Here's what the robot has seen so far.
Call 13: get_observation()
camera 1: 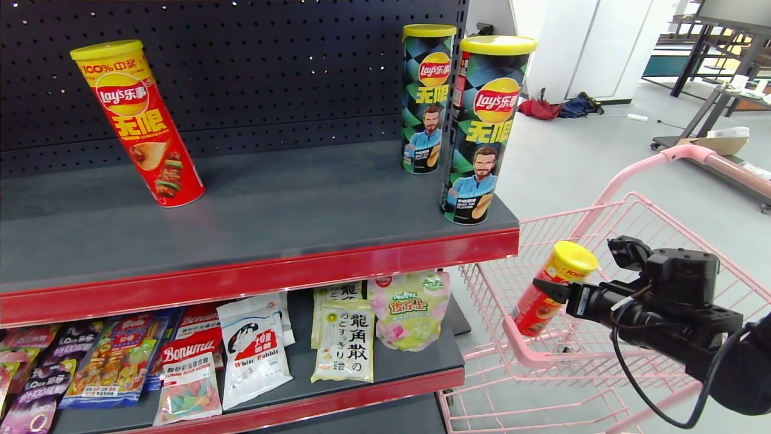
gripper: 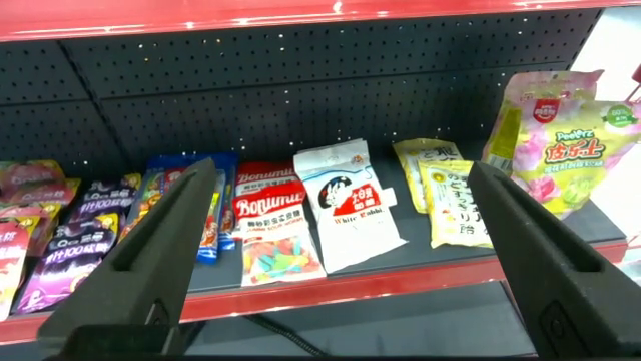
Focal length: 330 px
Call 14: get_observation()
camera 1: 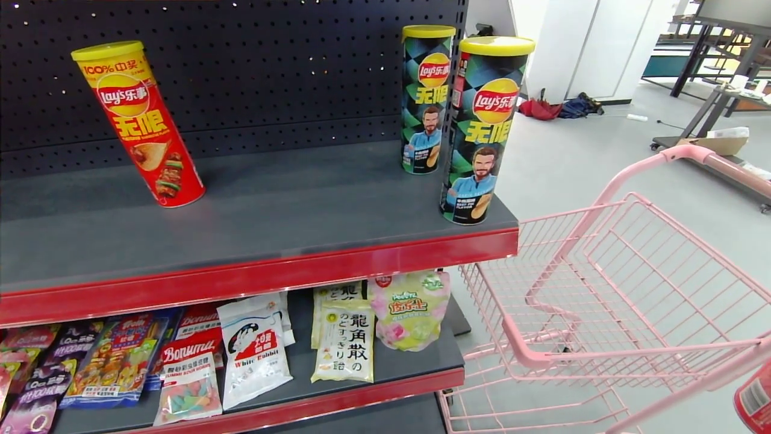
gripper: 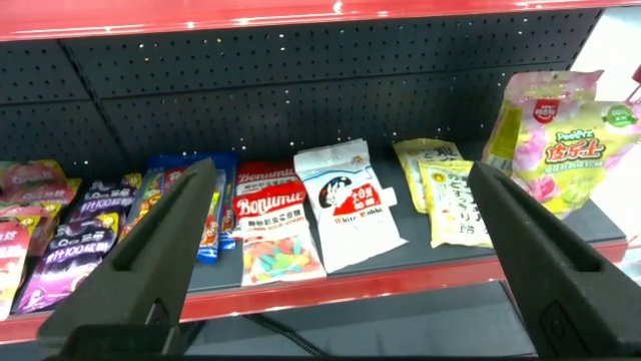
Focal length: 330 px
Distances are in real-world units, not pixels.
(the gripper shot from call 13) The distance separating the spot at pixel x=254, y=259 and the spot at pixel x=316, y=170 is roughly 19.0 centimeters.
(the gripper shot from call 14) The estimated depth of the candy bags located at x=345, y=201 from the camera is 55.9 centimeters.
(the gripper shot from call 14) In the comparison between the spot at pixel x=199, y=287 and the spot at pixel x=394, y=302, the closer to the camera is the spot at pixel x=199, y=287.
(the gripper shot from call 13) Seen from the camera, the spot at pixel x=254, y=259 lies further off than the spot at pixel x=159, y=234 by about 42.1 centimeters.
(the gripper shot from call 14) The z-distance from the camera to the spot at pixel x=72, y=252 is 52.6 centimeters.
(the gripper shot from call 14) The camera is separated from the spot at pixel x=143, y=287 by 7.4 centimeters.
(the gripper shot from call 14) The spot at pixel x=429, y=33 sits 56.6 centimeters from the camera.
